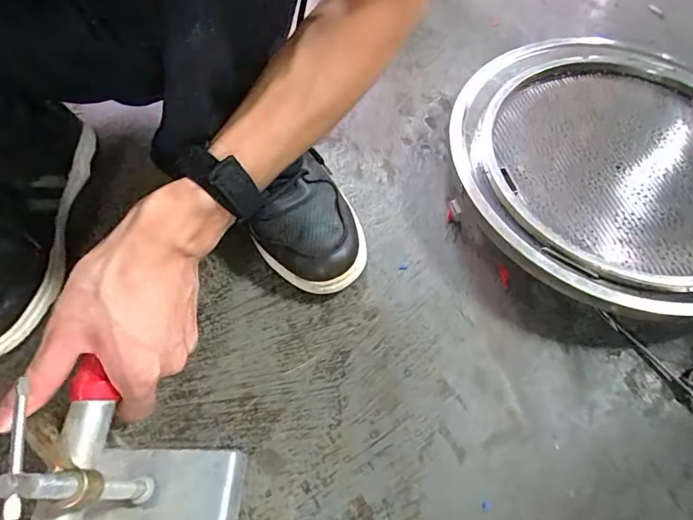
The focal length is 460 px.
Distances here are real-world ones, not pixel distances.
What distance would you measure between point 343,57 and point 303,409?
0.284 metres

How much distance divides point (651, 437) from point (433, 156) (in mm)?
365

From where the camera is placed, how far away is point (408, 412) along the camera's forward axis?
1.303 feet

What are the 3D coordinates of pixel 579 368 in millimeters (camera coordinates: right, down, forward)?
(221, 103, 415)

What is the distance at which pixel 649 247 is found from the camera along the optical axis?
1.410ft

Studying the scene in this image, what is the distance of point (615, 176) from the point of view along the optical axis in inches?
19.12

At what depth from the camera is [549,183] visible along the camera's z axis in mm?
472

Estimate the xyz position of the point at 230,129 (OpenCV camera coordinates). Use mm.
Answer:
(-77, -88, 317)

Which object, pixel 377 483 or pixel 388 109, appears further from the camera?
pixel 388 109

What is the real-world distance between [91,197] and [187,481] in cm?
33.2

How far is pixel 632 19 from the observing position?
0.722 metres

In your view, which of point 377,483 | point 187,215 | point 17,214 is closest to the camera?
point 187,215

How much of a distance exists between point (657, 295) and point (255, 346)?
1.209 ft

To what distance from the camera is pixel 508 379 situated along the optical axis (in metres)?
0.411

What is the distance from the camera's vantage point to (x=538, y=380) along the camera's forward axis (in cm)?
41.0

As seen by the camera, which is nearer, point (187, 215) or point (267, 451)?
point (187, 215)

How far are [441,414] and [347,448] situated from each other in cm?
8.6

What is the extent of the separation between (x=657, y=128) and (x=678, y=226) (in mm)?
137

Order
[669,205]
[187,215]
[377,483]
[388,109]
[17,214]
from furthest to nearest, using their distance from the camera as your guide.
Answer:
[388,109] > [669,205] > [17,214] > [377,483] > [187,215]

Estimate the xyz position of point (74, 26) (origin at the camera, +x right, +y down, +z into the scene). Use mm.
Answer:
(-187, -162, 338)

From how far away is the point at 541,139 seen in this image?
1.694ft

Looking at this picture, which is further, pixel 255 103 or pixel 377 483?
pixel 377 483

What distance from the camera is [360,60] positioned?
319 mm
